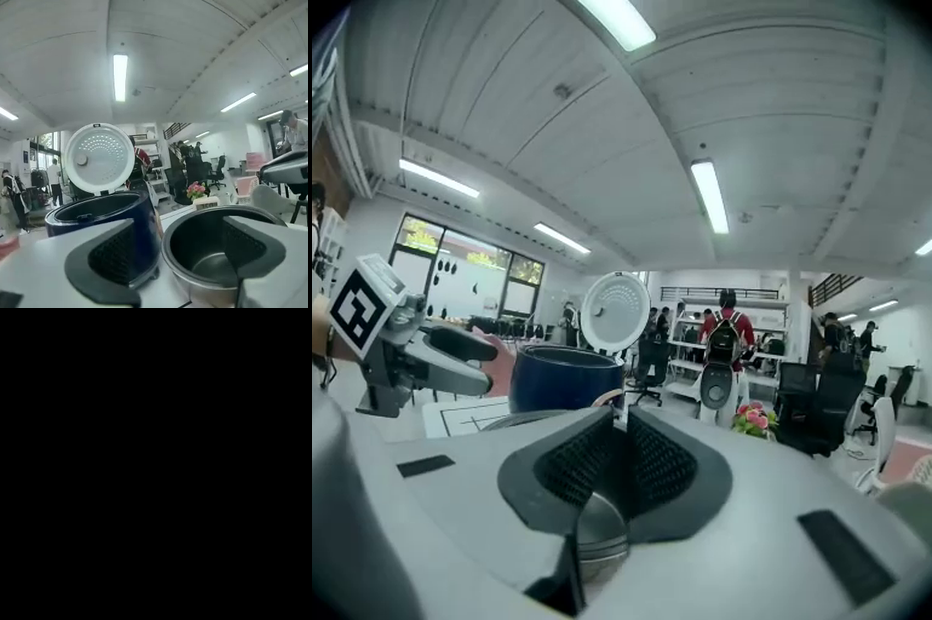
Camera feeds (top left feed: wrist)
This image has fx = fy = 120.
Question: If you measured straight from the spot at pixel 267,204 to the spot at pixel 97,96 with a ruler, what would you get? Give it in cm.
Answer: 329

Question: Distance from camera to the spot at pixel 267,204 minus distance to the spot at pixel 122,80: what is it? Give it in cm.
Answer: -119

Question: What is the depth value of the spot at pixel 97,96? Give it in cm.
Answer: 244

